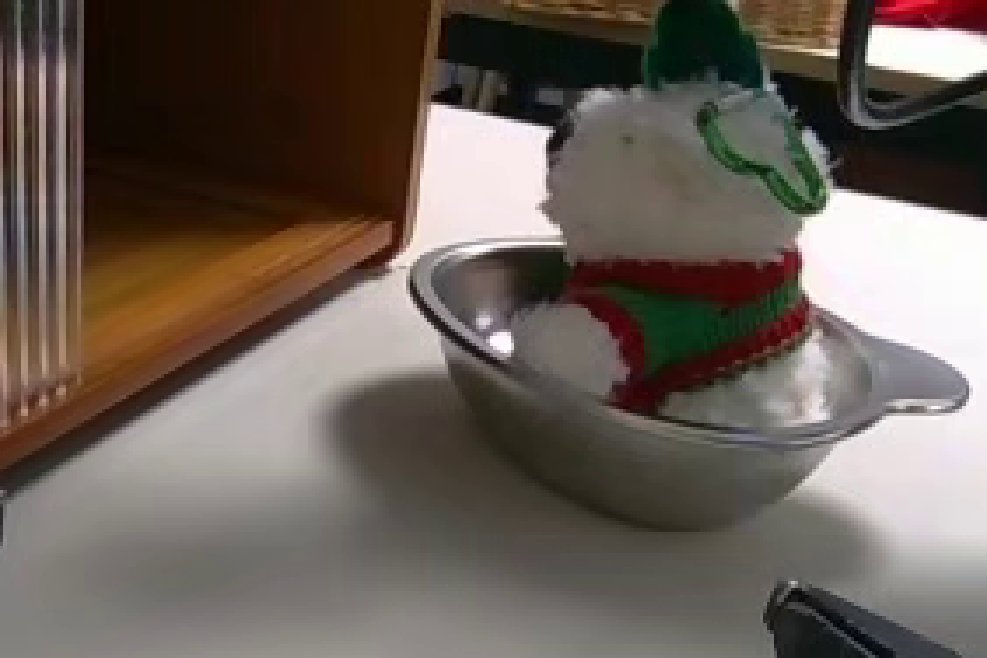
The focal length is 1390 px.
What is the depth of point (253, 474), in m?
0.378
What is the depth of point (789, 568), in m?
0.361
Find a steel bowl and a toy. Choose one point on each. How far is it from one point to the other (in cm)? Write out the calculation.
Steel bowl: at (652, 474), depth ≈ 35.5 cm
Toy: at (684, 176), depth ≈ 35.2 cm
Offset across the image ≈ 7.6 cm
Depth offset = 35.5 - 35.2 = 0.3 cm
Distance = √(offset across the image² + depth offset²) = √(7.6² + 0.3²) = 7.6 cm
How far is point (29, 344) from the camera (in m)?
0.341
